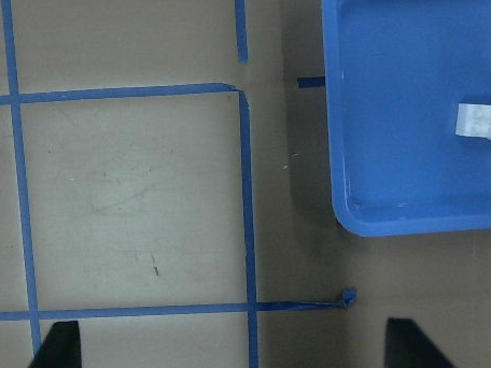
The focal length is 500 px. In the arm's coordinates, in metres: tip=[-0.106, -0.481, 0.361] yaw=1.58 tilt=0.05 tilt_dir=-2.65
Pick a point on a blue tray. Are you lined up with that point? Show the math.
Blue tray: pixel (426, 36)
Where the gripper would land: (219, 175)
Offset right in the image ~ 0.214 m
Offset up in the image ~ 0.140 m
Image right, in the arm's axes = (cos(yaw), sin(yaw)) = (cos(1.58), sin(1.58)) = (-0.009, 1.000)
Image up, in the arm's axes = (-sin(yaw), cos(yaw)) = (-1.000, -0.009)
Move = offset right * image right + offset up * image up = 0.214 * (-0.009, 1.000) + 0.140 * (-1.000, -0.009) = (-0.142, 0.213) m
New position = tip + move = (-0.106, -0.481) + (-0.142, 0.213) = (-0.248, -0.268) m
Length of the move = sqrt((-0.142)**2 + 0.213**2) = 0.256 m
Lined up (within 0.02 m)? 0.256 >= 0.02, so no
